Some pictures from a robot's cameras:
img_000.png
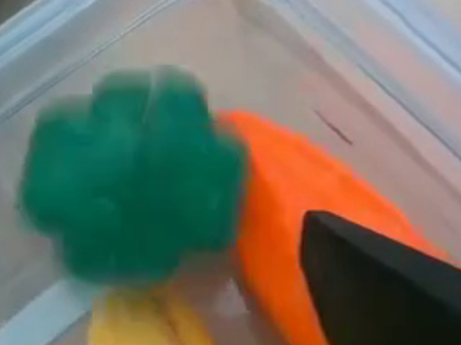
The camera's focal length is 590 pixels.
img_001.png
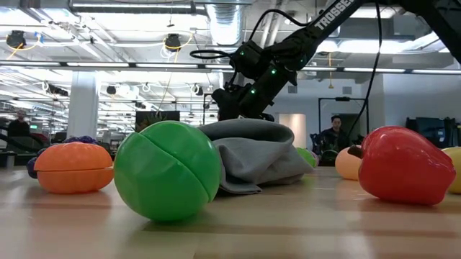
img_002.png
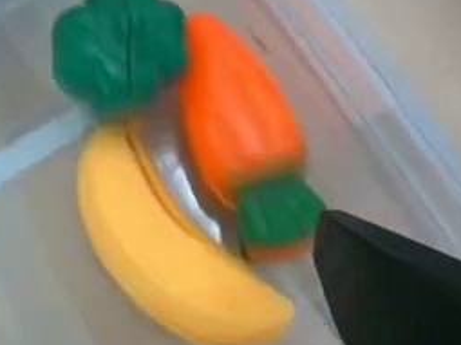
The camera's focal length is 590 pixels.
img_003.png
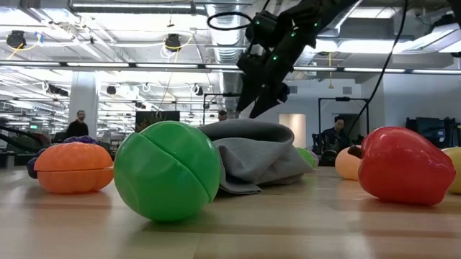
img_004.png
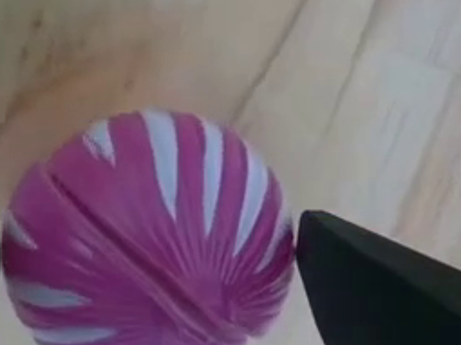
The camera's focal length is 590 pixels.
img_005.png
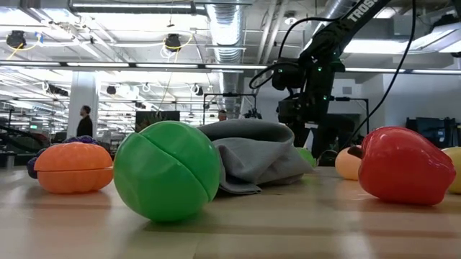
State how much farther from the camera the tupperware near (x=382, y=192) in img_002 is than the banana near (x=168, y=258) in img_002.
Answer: It's 4.9 cm farther away.
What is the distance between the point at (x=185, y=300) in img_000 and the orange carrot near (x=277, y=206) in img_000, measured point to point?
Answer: 4.4 cm
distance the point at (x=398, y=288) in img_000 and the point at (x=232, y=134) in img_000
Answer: Looks like 5.6 cm.
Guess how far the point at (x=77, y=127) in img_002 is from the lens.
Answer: 23.3 cm from the camera.
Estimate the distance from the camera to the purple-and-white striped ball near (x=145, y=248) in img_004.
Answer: About 9.6 cm from the camera.
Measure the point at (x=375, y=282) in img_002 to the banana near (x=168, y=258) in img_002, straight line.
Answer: approx 11.0 cm
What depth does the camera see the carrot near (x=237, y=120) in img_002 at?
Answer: The camera is 20.3 cm from the carrot near (x=237, y=120) in img_002.
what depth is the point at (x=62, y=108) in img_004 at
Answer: The depth is 12.4 cm.
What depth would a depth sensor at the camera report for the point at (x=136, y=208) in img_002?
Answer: 20.0 cm, roughly.
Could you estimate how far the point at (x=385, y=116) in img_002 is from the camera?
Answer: Roughly 25.2 cm.
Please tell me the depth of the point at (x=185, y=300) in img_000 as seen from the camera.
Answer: Depth: 16.3 cm.
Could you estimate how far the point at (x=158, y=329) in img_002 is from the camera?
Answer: Close to 22.4 cm.
